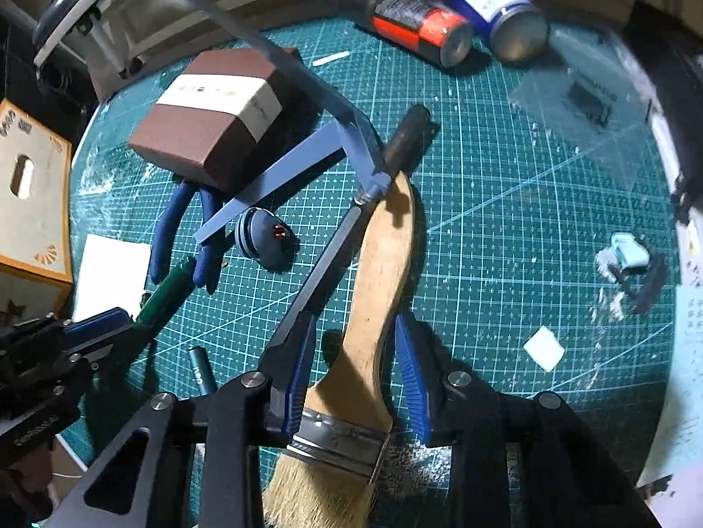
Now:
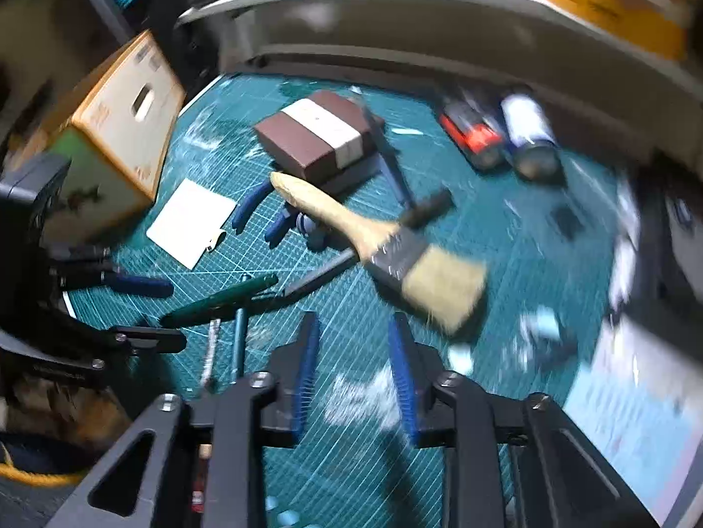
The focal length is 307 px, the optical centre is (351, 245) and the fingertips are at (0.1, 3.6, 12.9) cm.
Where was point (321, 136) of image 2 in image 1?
[214, 108]
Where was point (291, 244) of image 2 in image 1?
[234, 276]
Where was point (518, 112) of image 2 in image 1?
out of view
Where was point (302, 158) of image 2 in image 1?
[198, 151]
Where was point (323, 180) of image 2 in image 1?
[241, 161]
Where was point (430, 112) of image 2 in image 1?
[355, 25]
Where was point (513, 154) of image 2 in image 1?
[486, 35]
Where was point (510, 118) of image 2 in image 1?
out of view
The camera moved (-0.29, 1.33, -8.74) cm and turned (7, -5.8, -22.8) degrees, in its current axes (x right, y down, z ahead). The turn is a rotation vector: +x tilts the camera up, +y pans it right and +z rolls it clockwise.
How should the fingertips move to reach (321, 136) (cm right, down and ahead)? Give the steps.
Same point in image 1: (214, 108)
Lens distortion: too large to triangulate
Depth by eye ≈ 23.9 cm
Right of the camera ≈ -2.5 cm
Down from the camera ≈ -8.8 cm
From the fingertips = (right, down, depth) − fingertips = (-2.5, -8.8, 23.9) − (0.1, 3.6, 12.9) = (-2.6, -12.4, 11.0) cm
Between the fingers? no
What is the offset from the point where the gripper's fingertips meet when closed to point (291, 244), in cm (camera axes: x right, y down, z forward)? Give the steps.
Same point in image 1: (234, 276)
Lens distortion: too large to triangulate
Depth by eye ≈ 24.5 cm
Right of the camera = (x − centre x) × depth ÷ focal length = (291 − 351) × 24.5 ÷ 307 = -4.8 cm
Down from the camera = (y − centre y) × depth ÷ focal length = (244 − 245) × 24.5 ÷ 307 = -0.1 cm
From the fingertips = (right, down, depth) − fingertips = (-4.8, -0.1, 24.5) − (0.1, 3.6, 12.9) = (-4.9, -3.7, 11.6) cm
Between the fingers? no
